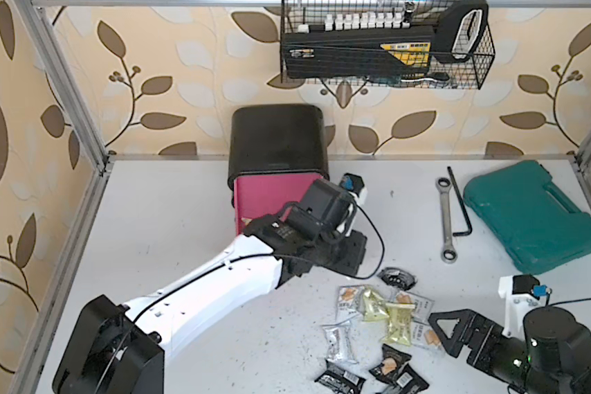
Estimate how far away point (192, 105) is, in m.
1.146
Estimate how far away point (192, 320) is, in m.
0.495
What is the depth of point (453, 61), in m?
0.940
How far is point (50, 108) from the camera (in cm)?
107.1
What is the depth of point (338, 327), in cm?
93.6
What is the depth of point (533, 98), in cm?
112.9
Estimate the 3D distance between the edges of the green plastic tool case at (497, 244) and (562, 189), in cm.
22.3
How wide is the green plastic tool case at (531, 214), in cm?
24.8
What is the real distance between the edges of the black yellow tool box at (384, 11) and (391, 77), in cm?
10.8
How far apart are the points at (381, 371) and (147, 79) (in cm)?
76.5
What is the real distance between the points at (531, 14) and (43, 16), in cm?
93.9
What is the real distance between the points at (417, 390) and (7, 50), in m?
0.937
